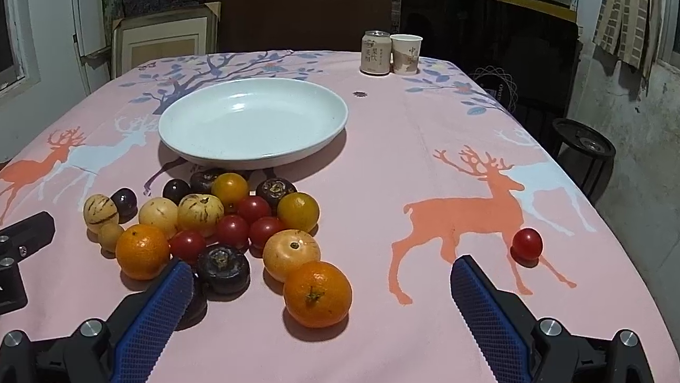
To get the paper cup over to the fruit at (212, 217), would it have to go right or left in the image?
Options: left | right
left
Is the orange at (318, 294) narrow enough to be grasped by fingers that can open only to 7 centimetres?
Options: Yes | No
Yes
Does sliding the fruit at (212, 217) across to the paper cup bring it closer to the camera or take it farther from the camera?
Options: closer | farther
farther
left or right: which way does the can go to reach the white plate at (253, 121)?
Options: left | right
left
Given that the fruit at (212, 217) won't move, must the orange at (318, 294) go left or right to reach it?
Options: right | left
left
